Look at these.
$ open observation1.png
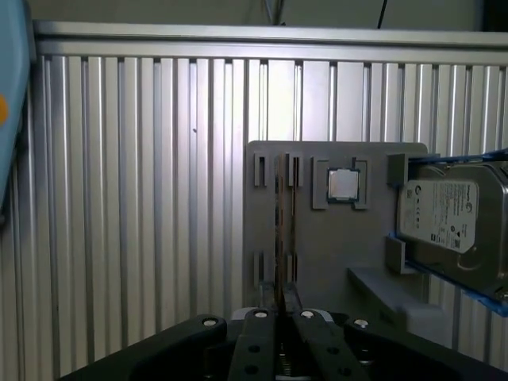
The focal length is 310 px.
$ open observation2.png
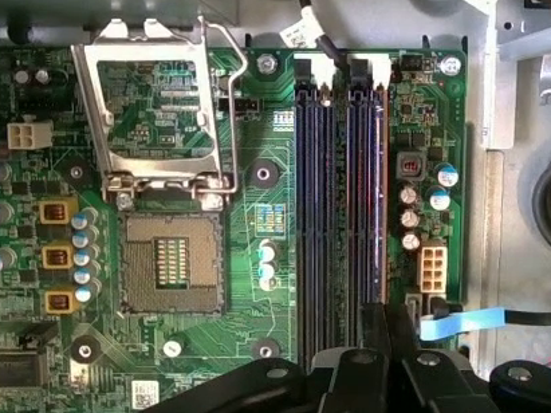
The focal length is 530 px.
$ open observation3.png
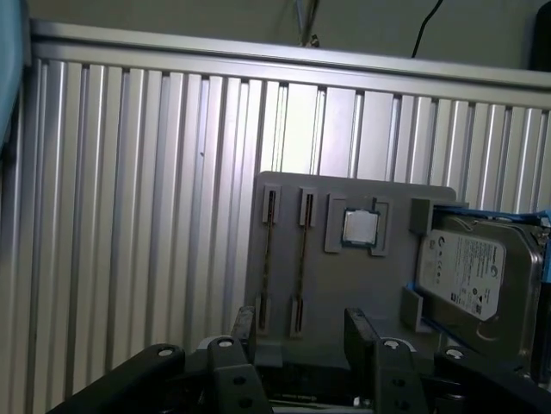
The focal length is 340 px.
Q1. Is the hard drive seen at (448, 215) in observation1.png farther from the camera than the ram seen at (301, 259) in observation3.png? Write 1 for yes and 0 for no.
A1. 0

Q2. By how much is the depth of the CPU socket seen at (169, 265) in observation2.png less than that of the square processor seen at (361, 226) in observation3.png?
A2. 0.122 m

